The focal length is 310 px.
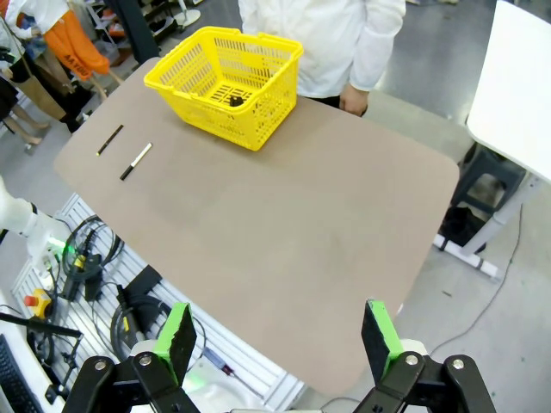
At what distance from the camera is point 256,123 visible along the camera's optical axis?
2.190 feet

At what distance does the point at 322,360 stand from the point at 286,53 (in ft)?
2.23

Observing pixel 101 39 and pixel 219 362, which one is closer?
pixel 219 362

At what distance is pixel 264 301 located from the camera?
0.60 meters

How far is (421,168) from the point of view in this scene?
66.9cm

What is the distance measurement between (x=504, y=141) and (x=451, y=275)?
0.94 m

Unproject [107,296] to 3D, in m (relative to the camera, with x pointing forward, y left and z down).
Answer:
(0.827, 0.507, 0.248)

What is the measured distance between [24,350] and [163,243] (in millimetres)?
675

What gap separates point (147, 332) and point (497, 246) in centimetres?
170.0

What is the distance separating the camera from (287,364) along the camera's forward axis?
0.54 m

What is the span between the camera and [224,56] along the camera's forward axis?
2.700 feet

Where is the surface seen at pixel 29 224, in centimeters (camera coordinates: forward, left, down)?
(76.9, 77.4, 3.2)

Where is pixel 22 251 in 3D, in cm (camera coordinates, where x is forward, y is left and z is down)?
(190.9, 202.4, 30.2)

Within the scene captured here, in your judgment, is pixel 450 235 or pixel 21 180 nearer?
pixel 450 235

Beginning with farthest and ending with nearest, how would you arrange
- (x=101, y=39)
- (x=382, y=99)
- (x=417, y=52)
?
1. (x=101, y=39)
2. (x=417, y=52)
3. (x=382, y=99)

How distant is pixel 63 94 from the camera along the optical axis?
2.24 m

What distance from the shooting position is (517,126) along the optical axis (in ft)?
2.25

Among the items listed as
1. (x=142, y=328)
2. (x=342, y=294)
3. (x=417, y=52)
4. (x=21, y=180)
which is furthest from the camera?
(x=21, y=180)

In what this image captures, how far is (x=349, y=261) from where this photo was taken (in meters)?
0.61

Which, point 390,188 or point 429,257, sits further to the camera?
point 429,257

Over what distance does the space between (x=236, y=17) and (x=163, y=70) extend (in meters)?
2.61

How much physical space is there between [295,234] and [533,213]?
5.576 ft

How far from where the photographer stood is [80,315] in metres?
0.81
